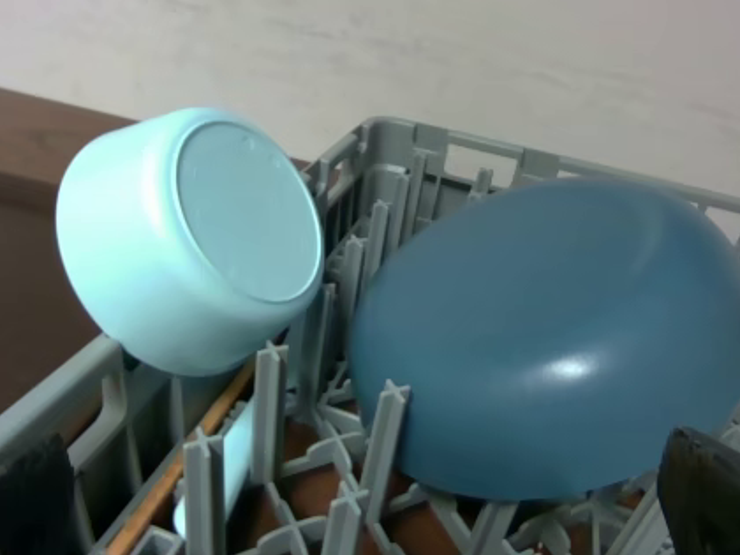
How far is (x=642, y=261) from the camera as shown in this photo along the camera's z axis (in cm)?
23.2

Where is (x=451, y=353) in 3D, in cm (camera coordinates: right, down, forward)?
(3.3, 3.1, 23.2)

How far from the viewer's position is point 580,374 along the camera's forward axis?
20.9cm

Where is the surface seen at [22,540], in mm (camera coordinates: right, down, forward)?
(-47, 35, 77)

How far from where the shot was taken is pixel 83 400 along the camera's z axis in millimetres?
206

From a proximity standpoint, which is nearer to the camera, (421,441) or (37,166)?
(421,441)

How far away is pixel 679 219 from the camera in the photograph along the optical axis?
255 mm

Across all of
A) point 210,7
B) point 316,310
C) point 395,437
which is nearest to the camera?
point 395,437

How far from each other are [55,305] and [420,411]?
0.884 feet

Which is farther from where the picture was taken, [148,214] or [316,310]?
[316,310]

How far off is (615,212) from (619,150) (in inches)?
12.66

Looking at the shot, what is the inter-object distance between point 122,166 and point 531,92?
430 millimetres

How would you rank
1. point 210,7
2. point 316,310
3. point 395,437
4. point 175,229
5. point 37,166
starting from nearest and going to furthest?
point 175,229 → point 395,437 → point 316,310 → point 37,166 → point 210,7

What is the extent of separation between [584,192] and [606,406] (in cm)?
12.1

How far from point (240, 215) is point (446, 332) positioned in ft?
0.319

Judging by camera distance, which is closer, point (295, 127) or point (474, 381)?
point (474, 381)

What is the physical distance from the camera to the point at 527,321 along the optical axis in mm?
227

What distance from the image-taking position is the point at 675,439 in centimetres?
8.9

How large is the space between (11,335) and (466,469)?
0.284 meters

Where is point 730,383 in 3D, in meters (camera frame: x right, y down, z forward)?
(0.132, 0.039, 0.210)

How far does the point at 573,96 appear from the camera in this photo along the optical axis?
0.532 m

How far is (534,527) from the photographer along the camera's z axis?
27.0cm

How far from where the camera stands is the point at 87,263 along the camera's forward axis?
8.18 inches
